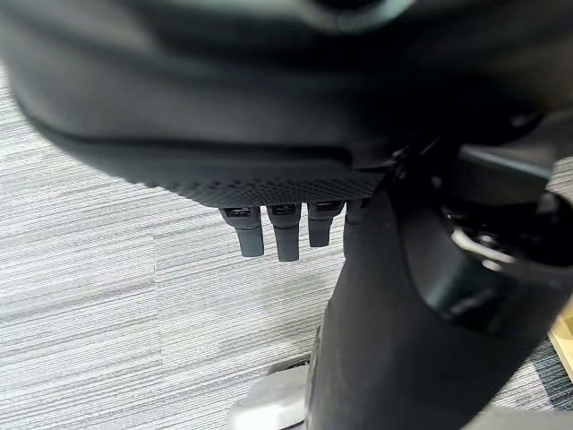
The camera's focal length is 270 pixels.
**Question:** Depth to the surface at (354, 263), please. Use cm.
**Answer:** 8 centimetres

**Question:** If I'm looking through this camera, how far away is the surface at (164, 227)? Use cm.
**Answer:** 54 centimetres

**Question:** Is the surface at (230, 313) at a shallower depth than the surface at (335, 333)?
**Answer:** No

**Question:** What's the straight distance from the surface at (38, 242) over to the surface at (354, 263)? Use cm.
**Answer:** 70 centimetres

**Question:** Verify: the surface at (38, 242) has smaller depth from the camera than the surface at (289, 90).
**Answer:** No

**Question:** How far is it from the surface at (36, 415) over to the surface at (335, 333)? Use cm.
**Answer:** 69 centimetres

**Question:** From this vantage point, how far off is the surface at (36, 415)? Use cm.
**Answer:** 48 centimetres

